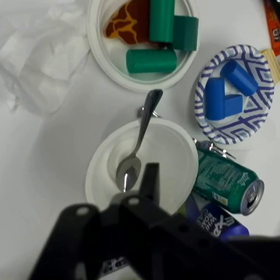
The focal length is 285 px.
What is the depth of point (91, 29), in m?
0.324
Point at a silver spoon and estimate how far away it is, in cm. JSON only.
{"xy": [144, 123], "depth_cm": 32.8}
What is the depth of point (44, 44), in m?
0.288
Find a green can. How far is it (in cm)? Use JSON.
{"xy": [225, 179], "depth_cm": 36.3}
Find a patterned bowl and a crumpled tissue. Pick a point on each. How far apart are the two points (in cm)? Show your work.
Patterned bowl: pixel (257, 114), depth ≈ 47.6 cm
Crumpled tissue: pixel (40, 62), depth ≈ 29.8 cm
Difference across the image ≈ 27.6 cm
Depth difference = 47.6 - 29.8 = 17.8 cm
Total distance = √(difference across the image² + depth difference²) = √(27.6² + 17.8²) = 32.8 cm
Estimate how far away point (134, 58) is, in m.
0.352
